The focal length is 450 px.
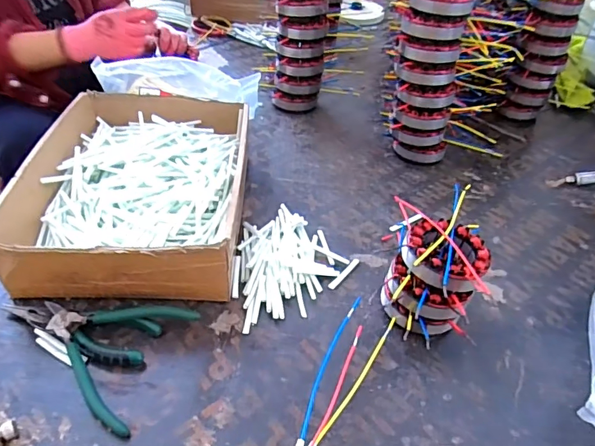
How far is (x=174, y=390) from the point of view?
16.48 inches

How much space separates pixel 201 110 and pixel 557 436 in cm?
59.9

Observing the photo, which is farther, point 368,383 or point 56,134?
point 56,134

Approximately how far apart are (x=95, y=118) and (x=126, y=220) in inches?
8.52

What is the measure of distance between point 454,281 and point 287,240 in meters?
0.21

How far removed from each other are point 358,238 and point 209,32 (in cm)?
73.2

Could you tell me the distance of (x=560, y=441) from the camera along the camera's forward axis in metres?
0.40

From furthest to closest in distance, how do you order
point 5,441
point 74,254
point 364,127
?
point 364,127 → point 74,254 → point 5,441

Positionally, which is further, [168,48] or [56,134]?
[168,48]

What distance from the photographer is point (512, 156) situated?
761mm

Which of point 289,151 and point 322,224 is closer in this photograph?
point 322,224

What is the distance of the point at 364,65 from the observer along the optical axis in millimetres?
1052

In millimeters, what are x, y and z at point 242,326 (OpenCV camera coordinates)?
(-58, 110, 475)

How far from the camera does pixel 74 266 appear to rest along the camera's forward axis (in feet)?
1.45

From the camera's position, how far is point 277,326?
0.48 m

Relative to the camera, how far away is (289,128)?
78.9 cm

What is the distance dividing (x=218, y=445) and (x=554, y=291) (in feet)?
1.39

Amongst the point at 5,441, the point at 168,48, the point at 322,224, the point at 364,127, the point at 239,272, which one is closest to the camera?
the point at 5,441

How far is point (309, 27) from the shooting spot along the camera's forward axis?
29.50 inches

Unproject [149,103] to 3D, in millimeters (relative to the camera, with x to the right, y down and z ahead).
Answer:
(-222, -179, 673)

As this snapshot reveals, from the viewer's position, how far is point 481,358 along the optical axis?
0.46m

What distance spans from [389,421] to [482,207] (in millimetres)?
377

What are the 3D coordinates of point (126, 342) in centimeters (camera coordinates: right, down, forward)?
(-17.2, 12.0, 45.3)
